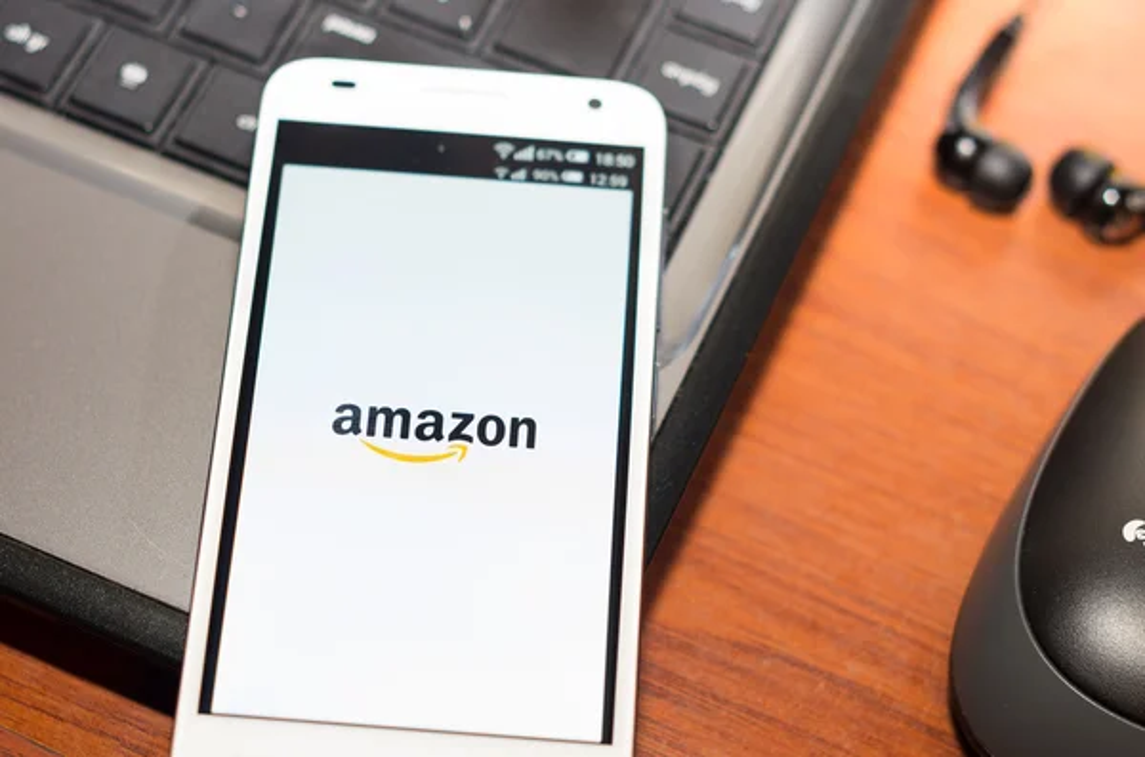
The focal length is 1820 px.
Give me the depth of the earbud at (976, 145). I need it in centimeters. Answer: ~31.0 cm.
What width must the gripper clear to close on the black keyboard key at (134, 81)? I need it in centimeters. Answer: ~1.6 cm.
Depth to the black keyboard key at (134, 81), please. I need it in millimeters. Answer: ~291 mm.
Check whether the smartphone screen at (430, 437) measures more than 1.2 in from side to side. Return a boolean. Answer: True
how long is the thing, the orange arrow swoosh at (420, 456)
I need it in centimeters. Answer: ~1.6 cm.
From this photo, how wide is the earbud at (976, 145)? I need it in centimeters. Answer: ~1.5 cm.
